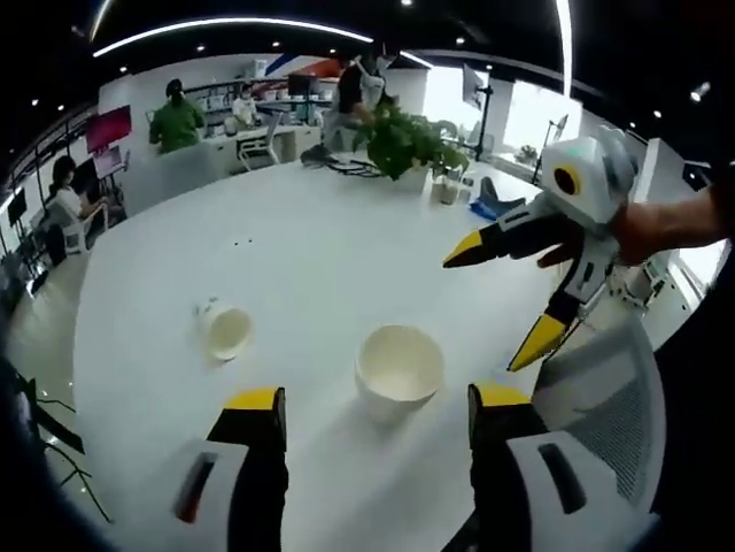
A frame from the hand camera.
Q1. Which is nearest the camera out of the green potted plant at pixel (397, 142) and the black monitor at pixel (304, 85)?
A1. The green potted plant

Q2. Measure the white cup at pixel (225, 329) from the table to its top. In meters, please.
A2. Approximately 0.070 m

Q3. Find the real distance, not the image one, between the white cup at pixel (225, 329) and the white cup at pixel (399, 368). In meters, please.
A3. Approximately 0.212 m

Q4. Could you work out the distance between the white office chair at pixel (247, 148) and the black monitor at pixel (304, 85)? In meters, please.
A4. Approximately 1.819 m

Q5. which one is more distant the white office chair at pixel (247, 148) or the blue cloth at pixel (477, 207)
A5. The white office chair

